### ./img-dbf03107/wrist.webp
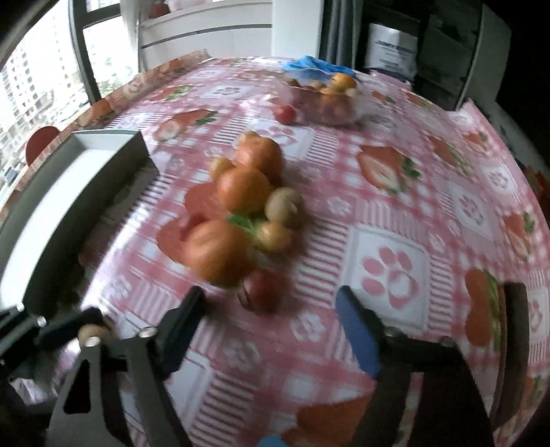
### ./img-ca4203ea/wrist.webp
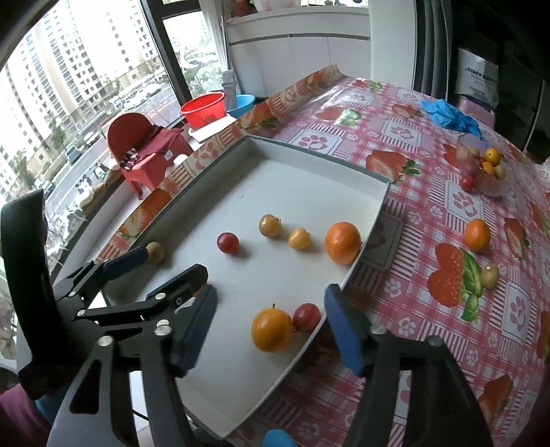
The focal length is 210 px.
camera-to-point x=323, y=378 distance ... 14 cm
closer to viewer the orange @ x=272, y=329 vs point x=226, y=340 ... the orange @ x=272, y=329
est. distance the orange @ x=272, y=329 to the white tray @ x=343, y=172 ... 19 cm
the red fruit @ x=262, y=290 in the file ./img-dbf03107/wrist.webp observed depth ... 11 cm
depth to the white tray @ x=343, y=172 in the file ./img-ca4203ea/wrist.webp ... 23 cm
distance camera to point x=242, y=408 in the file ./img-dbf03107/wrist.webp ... 9 cm
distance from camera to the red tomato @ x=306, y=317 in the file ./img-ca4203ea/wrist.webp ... 15 cm
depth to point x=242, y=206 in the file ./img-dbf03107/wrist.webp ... 14 cm
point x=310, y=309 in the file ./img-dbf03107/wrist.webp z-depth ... 12 cm
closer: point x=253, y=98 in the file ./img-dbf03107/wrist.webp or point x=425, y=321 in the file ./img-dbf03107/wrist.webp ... point x=425, y=321 in the file ./img-dbf03107/wrist.webp
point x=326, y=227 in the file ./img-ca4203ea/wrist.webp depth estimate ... 22 cm
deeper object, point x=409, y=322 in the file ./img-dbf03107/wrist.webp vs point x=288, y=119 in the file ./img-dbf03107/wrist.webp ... point x=288, y=119 in the file ./img-dbf03107/wrist.webp
